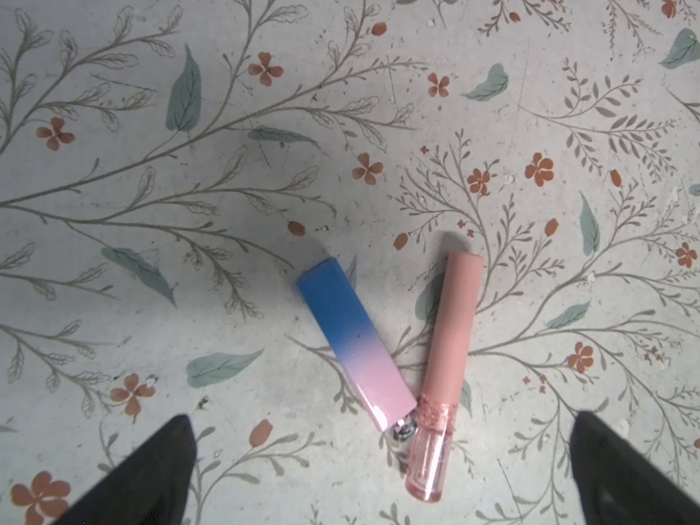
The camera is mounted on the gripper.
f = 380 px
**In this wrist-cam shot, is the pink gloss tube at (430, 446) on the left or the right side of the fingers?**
right

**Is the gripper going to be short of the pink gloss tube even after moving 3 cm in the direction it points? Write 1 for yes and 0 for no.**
1

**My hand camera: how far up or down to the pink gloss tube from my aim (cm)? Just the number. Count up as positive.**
-7.4

